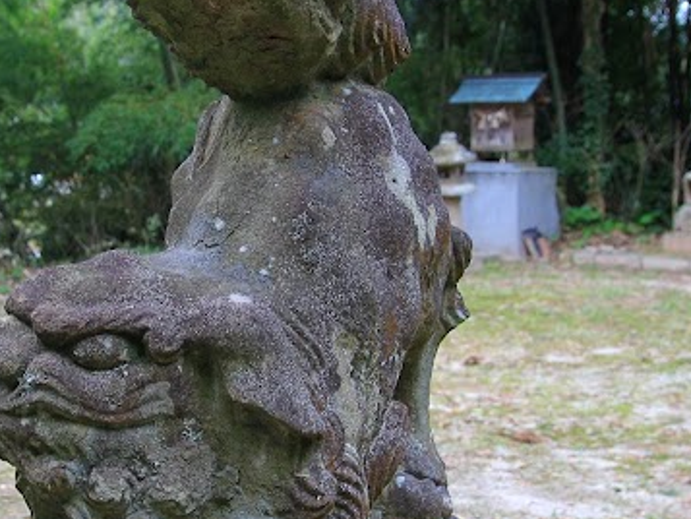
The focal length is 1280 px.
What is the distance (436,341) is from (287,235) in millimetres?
631

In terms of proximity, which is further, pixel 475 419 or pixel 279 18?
pixel 475 419

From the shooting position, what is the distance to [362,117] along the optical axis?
2.33 m

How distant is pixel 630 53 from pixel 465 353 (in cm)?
1106

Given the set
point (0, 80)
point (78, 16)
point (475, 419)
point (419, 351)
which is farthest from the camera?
point (78, 16)

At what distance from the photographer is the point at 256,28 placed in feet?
7.10

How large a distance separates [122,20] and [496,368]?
35.1 feet

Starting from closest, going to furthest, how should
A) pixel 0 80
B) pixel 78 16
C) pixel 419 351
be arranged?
pixel 419 351 → pixel 0 80 → pixel 78 16

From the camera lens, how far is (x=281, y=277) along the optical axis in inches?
82.9

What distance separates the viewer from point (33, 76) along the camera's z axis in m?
16.7

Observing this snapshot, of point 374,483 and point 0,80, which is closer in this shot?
point 374,483

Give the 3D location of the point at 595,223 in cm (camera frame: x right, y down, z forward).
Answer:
(326, -46, 1735)

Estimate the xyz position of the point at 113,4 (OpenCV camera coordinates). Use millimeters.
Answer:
(-3291, -3607, 18137)

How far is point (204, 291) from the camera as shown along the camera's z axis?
1.98m

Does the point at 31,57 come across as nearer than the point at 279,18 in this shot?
No

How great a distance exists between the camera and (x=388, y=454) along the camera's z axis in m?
2.26

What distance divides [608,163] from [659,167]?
79 cm

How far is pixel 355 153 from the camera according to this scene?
89.6 inches

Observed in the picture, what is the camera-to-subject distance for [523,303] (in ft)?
39.3

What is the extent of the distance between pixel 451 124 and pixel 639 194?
111 inches

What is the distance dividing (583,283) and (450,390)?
216 inches

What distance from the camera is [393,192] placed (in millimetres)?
2295

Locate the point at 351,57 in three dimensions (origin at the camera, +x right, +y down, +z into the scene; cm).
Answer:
(1, -36, 233)
